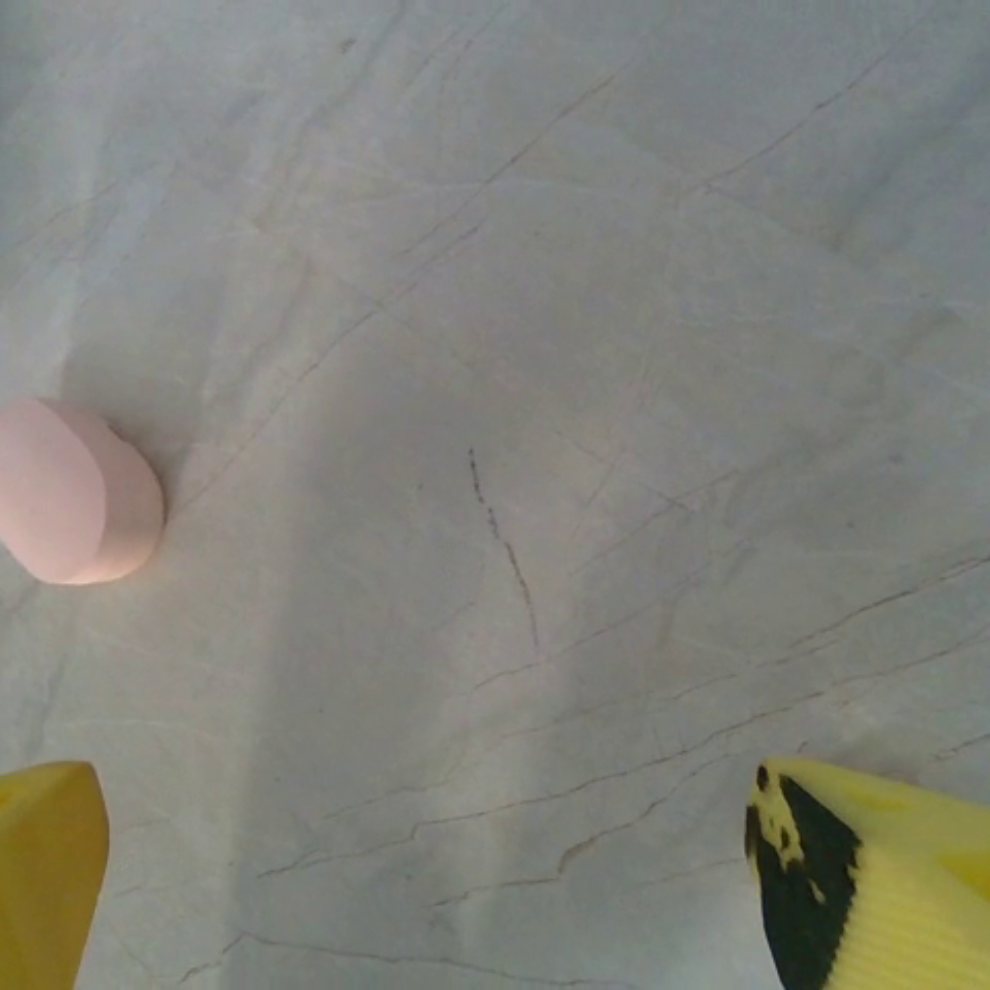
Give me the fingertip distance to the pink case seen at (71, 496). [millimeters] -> About 152 millimeters.
